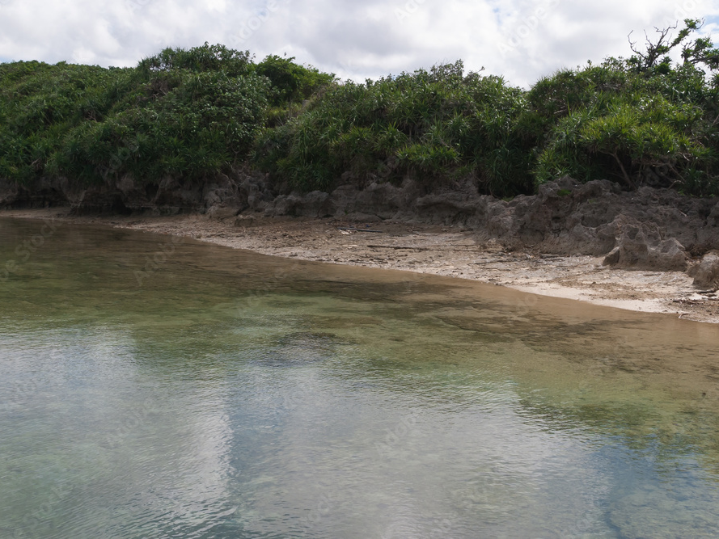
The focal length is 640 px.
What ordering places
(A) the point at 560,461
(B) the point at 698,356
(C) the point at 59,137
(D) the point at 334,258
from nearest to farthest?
(A) the point at 560,461, (B) the point at 698,356, (D) the point at 334,258, (C) the point at 59,137

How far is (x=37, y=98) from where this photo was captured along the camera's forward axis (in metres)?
24.9

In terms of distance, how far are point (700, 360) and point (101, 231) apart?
15.1 m

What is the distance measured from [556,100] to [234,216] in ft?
27.4

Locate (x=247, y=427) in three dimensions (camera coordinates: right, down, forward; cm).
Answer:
(-73, 103, 413)

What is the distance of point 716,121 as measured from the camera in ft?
35.7

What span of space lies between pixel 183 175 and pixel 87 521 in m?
16.1

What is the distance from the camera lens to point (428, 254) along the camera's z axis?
11.3 metres

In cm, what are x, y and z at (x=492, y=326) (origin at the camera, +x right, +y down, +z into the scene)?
(138, 60, 662)

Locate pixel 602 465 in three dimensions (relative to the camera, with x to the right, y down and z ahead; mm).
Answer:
(1393, 1124, 3645)

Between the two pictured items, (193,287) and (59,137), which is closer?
(193,287)

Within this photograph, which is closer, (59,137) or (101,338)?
(101,338)

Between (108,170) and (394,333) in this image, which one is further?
(108,170)

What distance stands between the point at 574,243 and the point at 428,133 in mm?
5290

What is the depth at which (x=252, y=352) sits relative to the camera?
18.9ft

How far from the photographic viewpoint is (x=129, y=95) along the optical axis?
22.2m

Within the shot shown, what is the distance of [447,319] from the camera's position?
6921 mm

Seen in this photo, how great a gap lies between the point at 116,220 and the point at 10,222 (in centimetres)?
308

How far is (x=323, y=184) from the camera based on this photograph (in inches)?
619

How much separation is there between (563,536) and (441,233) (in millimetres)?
9927

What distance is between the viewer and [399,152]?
46.6 ft

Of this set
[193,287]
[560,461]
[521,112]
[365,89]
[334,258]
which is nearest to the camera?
[560,461]

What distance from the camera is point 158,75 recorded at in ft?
72.0
